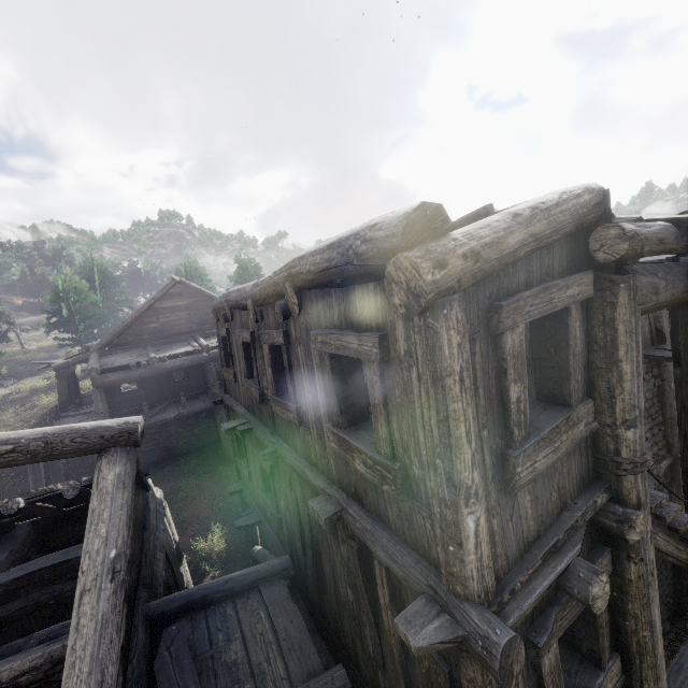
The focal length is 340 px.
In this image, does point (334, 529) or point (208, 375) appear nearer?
point (334, 529)

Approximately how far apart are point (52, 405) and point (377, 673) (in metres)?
29.5

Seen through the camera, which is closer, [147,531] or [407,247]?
[407,247]

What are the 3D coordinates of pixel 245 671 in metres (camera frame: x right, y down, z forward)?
(-1.25, 4.17, 4.38)

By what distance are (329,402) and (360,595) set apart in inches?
91.0

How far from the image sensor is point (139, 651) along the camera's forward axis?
443cm

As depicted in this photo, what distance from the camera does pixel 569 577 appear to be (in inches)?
111

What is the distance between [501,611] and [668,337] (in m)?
10.1

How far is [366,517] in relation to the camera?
3688mm

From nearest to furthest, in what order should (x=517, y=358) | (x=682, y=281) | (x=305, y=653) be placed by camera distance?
1. (x=517, y=358)
2. (x=682, y=281)
3. (x=305, y=653)

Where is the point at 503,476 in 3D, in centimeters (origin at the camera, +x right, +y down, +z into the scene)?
(130, 108, 280)

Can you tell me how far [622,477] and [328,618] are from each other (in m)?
4.76

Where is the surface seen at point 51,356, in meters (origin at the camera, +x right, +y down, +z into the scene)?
(-34.49, 1.46, 40.50)

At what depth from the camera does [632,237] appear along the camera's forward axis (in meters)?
2.80

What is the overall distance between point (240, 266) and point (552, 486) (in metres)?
36.8

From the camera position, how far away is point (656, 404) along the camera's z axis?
878 cm

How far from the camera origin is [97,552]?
12.3 feet

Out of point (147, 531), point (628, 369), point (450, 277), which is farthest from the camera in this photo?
point (147, 531)

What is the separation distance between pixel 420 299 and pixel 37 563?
8435 millimetres

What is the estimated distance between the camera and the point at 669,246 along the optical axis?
10.6 ft

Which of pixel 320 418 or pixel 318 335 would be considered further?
pixel 320 418

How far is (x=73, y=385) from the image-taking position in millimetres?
22922

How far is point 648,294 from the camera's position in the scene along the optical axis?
10.9 feet
